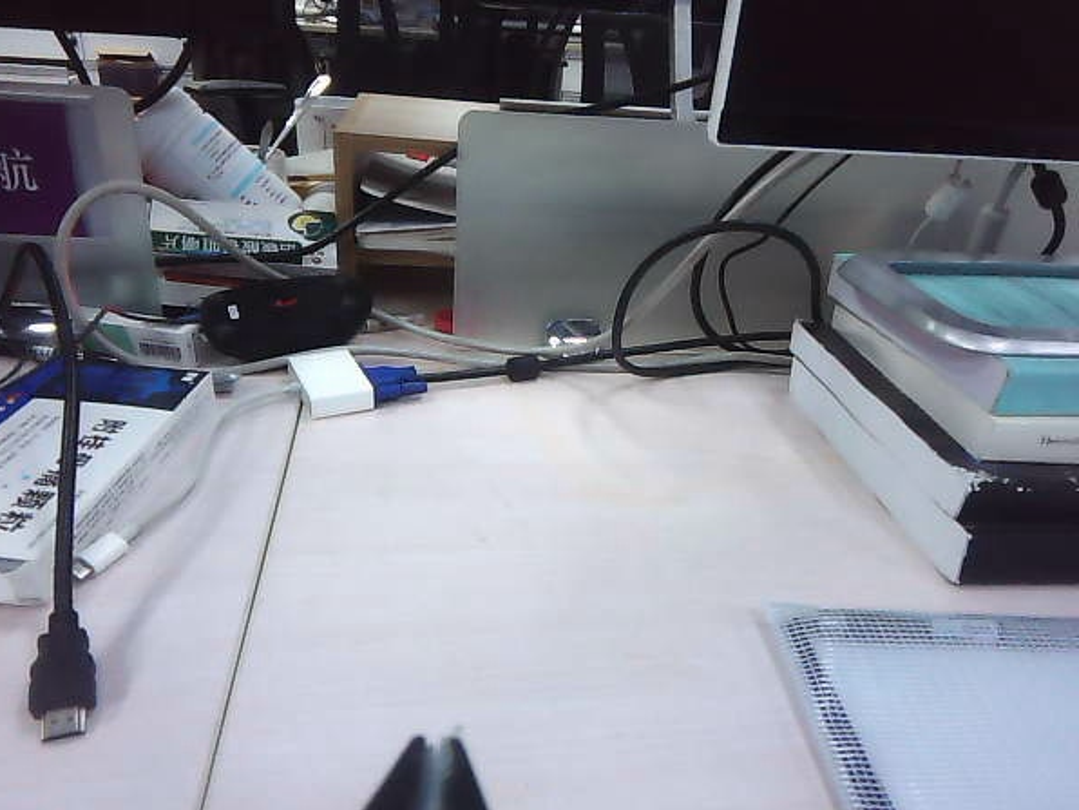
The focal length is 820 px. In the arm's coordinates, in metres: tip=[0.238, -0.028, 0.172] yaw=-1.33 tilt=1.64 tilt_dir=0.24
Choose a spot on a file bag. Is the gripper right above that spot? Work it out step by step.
File bag: at (962, 727)
Spot straight below the gripper: below the picture
Offset right in the picture ≈ 0.180 m
Offset up in the picture ≈ 0.164 m
Picture right, in the arm's axes = (cos(yaw), sin(yaw)) = (cos(-1.33), sin(-1.33)) = (0.238, -0.971)
Picture up, in the arm's axes = (-sin(yaw), cos(yaw)) = (0.971, 0.238)
Move = offset right * picture right + offset up * picture up = 0.180 * (0.238, -0.971) + 0.164 * (0.971, 0.238) = (0.202, -0.136) m
New position = tip + move = (0.238, -0.028) + (0.202, -0.136) = (0.440, -0.164) m
Length of the move = sqrt(0.202^2 + (-0.136)^2) = 0.244 m
Lined up (within 0.02 m)? 0.244 >= 0.02, so no
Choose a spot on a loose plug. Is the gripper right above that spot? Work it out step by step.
Loose plug: at (58, 689)
Spot straight below the gripper: below the picture
Offset right in the picture ≈ -0.142 m
Offset up in the picture ≈ 0.148 m
Picture right, in the arm's axes = (cos(yaw), sin(yaw)) = (cos(-1.33), sin(-1.33)) = (0.238, -0.971)
Picture up, in the arm's axes = (-sin(yaw), cos(yaw)) = (0.971, 0.238)
Move = offset right * picture right + offset up * picture up = -0.142 * (0.238, -0.971) + 0.148 * (0.971, 0.238) = (0.110, 0.173) m
New position = tip + move = (0.238, -0.028) + (0.110, 0.173) = (0.348, 0.145) m
Length of the move = sqrt(0.110^2 + 0.173^2) = 0.205 m
Lined up (within 0.02 m)? 0.205 >= 0.02, so no
